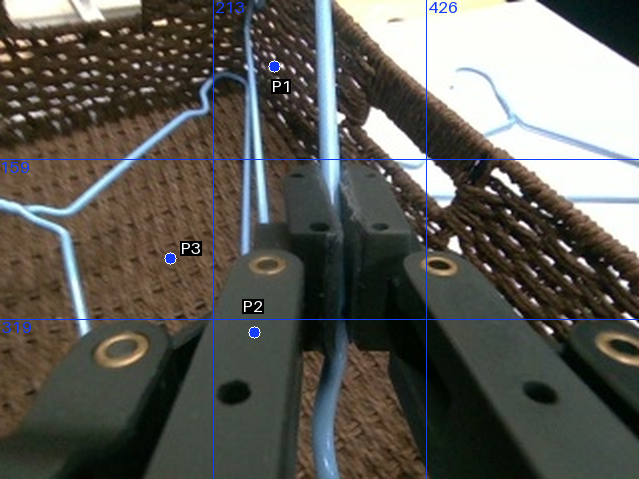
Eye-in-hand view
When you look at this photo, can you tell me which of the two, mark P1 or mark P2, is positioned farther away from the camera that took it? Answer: mark P1
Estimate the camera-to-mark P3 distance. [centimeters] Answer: 25.9
